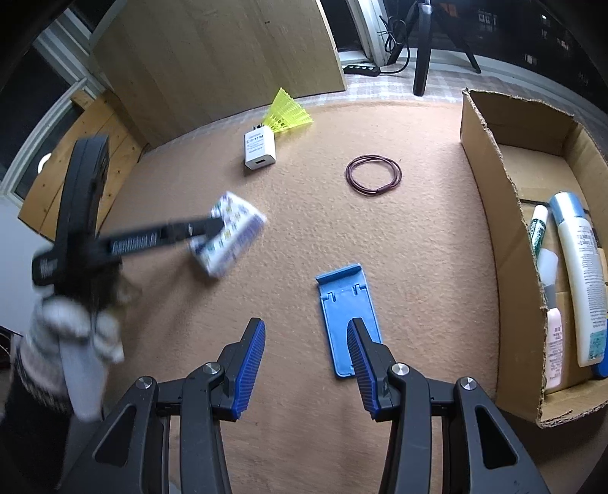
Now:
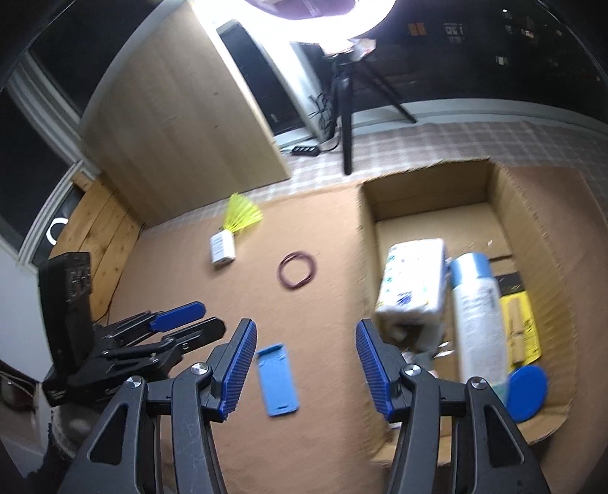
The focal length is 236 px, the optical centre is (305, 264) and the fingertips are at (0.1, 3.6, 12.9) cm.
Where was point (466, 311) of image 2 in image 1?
[579, 246]
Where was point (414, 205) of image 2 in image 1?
[506, 134]
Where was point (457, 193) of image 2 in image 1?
[542, 138]
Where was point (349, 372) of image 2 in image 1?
[460, 309]
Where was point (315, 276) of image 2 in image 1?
[400, 184]
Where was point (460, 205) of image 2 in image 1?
[542, 152]
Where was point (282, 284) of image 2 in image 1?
[351, 189]
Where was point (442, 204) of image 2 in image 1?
[525, 144]
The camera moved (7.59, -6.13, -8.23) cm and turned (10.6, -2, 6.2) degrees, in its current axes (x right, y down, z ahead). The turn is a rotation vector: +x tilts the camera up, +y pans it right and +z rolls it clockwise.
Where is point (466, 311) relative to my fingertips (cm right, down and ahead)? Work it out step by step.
In image 1: (579, 246)
Lens distortion: too large to triangulate
Depth ≈ 15.9 cm
Right of the camera ≈ 13.3 cm
Down from the camera ≈ 3.9 cm
Offset = (right, down, depth) - fingertips = (13.3, 3.9, 15.9) - (0.1, 3.6, 12.9) = (13.2, 0.3, 3.0) cm
Between the fingers? no
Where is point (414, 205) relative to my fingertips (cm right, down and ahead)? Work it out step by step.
In image 1: (506, 134)
Lens distortion: too large to triangulate
Depth ≈ 24.9 cm
Right of the camera ≈ 12.7 cm
Down from the camera ≈ -6.8 cm
Offset = (right, down, depth) - fingertips = (12.7, -6.8, 24.9) - (0.1, 3.6, 12.9) = (12.6, -10.4, 12.0) cm
Between the fingers? no
